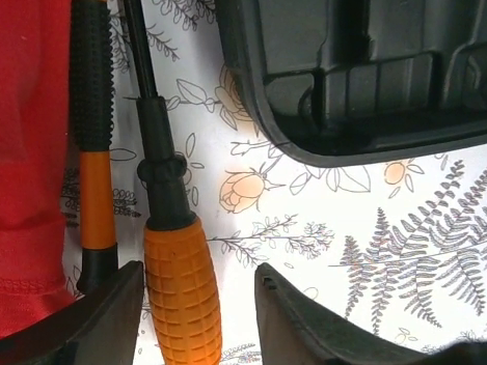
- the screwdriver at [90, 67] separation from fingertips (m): 0.08
